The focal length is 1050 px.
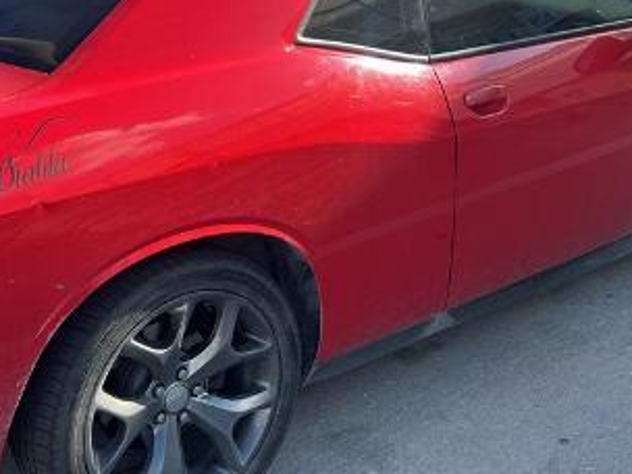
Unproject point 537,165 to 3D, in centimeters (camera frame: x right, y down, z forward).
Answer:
(67, -22, 328)

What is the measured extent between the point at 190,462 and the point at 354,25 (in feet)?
4.08

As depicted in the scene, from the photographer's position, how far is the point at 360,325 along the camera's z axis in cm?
299

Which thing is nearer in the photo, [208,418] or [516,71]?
[208,418]

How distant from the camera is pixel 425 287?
10.2 feet

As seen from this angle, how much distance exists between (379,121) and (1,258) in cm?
113

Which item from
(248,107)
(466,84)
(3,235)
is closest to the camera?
(3,235)

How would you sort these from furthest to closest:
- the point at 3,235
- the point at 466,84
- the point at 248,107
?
the point at 466,84
the point at 248,107
the point at 3,235

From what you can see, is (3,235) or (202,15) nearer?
(3,235)

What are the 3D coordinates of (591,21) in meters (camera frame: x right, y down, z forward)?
(0.90, -0.71, 3.53)

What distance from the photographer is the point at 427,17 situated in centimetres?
304

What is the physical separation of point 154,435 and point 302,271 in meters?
0.57

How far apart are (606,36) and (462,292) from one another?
3.26ft

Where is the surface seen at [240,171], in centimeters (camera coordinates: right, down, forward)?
(-18, -16, 251)

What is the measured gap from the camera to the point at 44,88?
233cm

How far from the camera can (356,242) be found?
2.84m

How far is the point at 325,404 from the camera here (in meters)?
3.41

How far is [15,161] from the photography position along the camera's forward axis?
216cm

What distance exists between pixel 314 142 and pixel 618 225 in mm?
1531

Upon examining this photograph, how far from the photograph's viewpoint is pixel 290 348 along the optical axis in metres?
2.78

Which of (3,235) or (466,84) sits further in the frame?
(466,84)

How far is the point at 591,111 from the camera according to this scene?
11.2 ft

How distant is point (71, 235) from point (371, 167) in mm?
905
